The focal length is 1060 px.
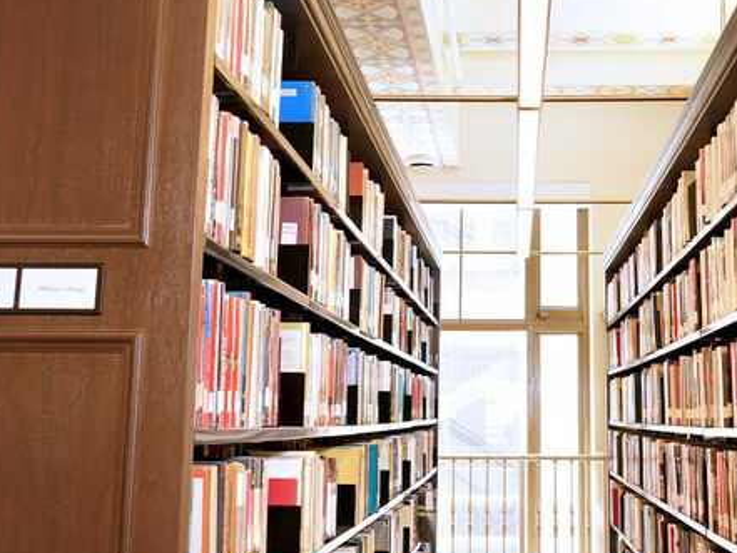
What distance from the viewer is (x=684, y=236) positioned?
3.70 m

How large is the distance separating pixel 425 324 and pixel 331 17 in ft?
11.2

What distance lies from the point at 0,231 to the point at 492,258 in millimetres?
6658

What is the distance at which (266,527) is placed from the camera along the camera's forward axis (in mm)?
2347

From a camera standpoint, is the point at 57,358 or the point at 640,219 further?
the point at 640,219

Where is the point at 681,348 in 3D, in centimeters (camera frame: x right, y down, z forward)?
(119, 28, 397)

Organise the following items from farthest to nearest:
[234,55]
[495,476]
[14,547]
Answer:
[495,476] > [234,55] > [14,547]

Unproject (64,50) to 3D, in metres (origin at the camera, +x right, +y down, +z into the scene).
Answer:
(-0.49, -0.37, 1.77)

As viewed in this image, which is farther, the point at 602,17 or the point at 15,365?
the point at 602,17

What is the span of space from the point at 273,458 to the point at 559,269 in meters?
6.02

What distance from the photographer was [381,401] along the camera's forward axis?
4.05 metres

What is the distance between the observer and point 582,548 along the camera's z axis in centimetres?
752

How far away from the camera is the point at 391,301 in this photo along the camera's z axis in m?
4.52

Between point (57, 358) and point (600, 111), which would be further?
point (600, 111)

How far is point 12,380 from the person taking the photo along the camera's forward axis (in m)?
1.70

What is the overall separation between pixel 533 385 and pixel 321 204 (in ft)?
17.8

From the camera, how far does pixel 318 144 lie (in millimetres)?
2737

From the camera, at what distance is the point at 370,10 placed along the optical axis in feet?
14.0

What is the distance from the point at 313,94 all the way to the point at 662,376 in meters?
2.36

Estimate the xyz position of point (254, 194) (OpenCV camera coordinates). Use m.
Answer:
(-0.22, -0.17, 2.16)

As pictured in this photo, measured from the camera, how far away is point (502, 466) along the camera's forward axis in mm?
7667

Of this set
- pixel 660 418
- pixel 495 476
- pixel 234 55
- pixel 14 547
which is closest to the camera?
pixel 14 547

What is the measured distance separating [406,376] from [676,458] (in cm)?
143
